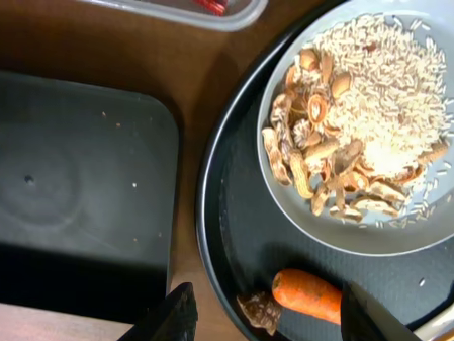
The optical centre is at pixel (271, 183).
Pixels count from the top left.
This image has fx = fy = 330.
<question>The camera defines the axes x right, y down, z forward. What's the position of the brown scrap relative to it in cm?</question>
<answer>[-0.9, 11.2, 28.3]</answer>
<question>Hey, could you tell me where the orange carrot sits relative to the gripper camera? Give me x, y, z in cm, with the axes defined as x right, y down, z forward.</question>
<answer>[2.9, 9.3, 27.4]</answer>
